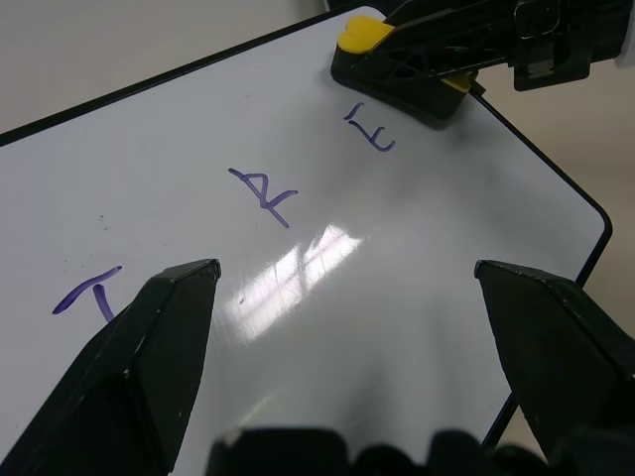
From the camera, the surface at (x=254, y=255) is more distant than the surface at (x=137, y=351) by 8.9 cm.
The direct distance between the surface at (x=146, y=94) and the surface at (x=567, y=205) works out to 21.1 cm.
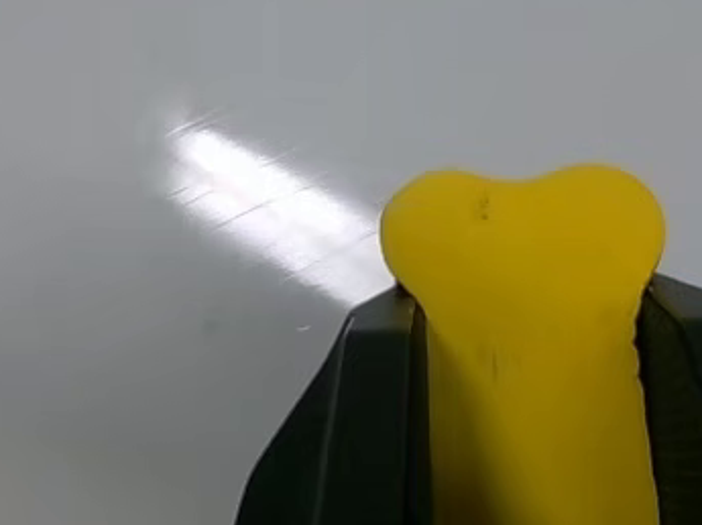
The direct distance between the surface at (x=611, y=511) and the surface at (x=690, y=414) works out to 1.7 cm.
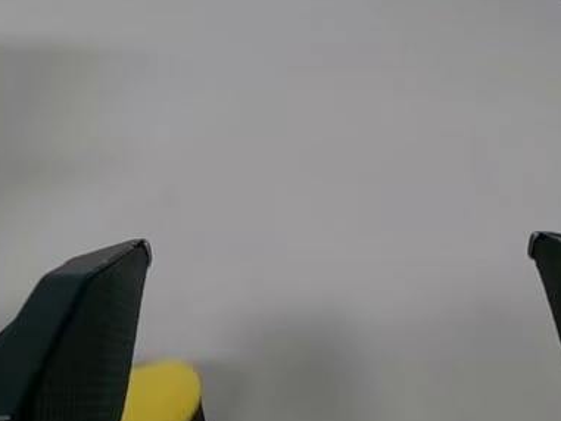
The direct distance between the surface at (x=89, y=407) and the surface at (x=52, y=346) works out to 1.3 cm.
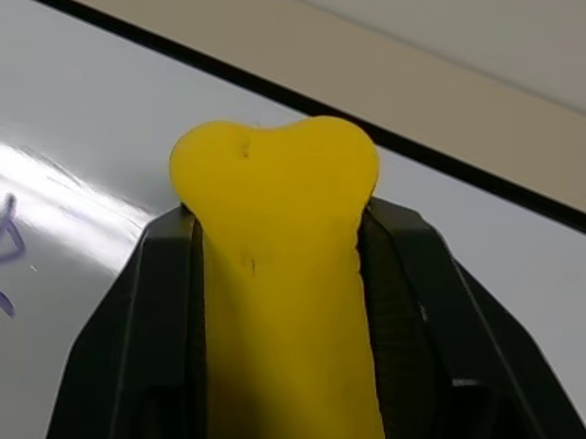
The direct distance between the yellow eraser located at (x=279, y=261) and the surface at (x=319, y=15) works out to 11.3 cm.
